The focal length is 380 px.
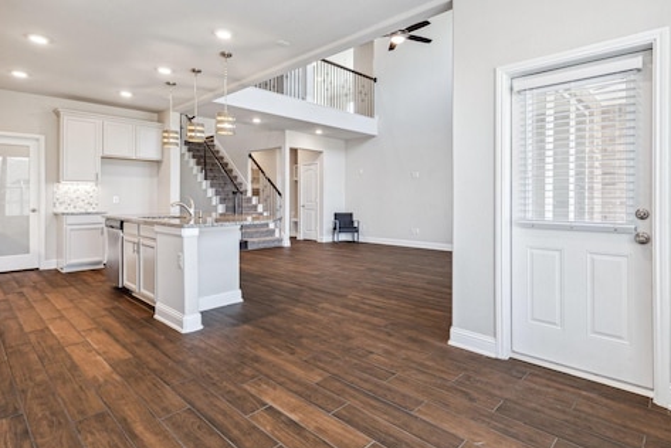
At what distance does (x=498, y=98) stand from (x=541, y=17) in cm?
59

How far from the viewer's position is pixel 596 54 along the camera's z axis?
7.52 ft

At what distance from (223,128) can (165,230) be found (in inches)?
53.2

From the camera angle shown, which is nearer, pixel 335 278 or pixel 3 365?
pixel 3 365

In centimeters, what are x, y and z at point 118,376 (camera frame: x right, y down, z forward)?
(-145, 101, 260)

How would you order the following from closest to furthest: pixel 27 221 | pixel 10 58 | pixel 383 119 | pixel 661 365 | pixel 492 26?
pixel 661 365 → pixel 492 26 → pixel 10 58 → pixel 27 221 → pixel 383 119

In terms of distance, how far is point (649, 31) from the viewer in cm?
209

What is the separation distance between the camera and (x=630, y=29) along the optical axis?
2.15m

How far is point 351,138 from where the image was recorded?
9780mm

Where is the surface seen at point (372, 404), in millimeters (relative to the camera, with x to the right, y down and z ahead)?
(216, 1038, 2242)

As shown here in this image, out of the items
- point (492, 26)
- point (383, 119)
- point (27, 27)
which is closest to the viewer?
point (492, 26)

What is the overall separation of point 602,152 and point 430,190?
20.0 ft

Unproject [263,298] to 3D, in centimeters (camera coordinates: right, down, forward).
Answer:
(-84, 86, 447)

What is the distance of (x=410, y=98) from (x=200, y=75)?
5.26 metres

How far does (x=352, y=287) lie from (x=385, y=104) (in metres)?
5.84

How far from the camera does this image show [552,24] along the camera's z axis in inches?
96.5

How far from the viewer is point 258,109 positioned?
6630 millimetres

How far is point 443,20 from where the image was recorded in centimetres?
823

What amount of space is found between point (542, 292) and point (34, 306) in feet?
16.3

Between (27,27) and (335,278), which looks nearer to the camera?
(27,27)

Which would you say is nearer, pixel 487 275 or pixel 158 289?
pixel 487 275

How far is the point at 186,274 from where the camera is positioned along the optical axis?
344 cm

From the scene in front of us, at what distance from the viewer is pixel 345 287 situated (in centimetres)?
499
